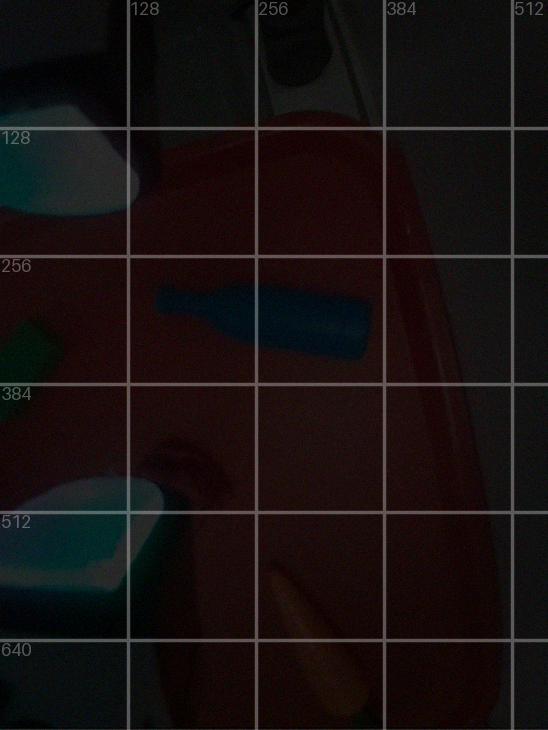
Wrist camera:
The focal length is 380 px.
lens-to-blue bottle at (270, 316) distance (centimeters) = 18.9
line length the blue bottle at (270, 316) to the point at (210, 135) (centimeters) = 12.4
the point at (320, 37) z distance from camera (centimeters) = 18.9
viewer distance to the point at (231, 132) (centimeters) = 20.5
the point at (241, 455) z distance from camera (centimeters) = 21.6
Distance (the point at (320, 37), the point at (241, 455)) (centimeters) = 23.4
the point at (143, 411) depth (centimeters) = 22.4
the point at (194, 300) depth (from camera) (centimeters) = 19.9
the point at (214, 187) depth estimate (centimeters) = 21.8
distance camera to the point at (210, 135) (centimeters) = 22.4
